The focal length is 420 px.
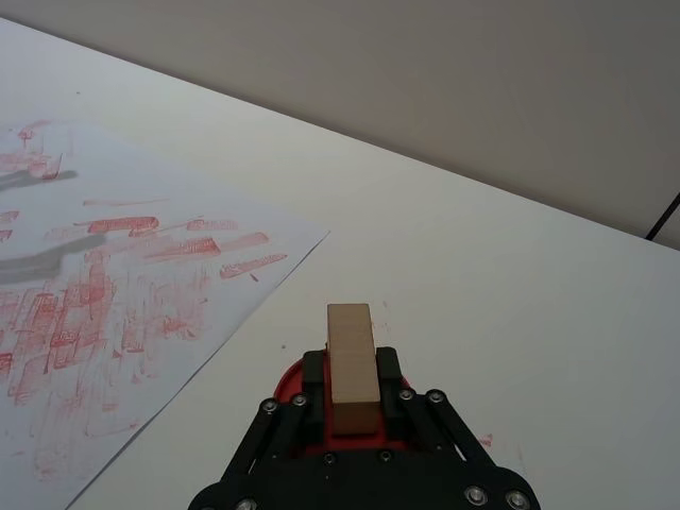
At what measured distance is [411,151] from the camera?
1.231 feet

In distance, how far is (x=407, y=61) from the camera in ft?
1.10

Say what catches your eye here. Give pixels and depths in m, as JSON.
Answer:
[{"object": "stamp", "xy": [350, 349], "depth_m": 0.157}]

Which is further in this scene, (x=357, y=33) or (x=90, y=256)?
(x=357, y=33)

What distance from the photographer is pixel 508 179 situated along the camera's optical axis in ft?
1.16

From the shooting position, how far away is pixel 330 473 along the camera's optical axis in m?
0.10

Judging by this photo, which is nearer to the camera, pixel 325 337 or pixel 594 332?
pixel 325 337

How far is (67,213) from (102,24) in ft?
1.00

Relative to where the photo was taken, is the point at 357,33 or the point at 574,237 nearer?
the point at 574,237

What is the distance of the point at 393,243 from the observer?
27.4cm

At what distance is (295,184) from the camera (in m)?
0.31

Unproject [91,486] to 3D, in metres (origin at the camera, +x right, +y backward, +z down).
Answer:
(-0.093, -0.153, 0.086)

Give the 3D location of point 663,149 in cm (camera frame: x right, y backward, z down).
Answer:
(23.1, -29.7, -7.6)

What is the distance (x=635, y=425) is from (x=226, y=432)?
0.19 meters

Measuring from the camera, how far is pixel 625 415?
0.20 metres

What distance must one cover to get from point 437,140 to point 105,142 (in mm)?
272

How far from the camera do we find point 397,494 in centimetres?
9.7

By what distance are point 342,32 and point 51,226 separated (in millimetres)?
262
